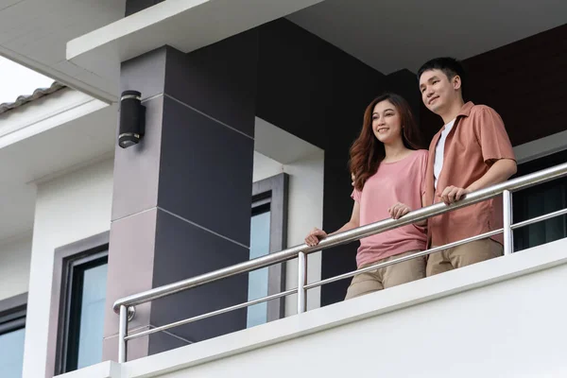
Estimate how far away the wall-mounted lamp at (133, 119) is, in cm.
1445.4
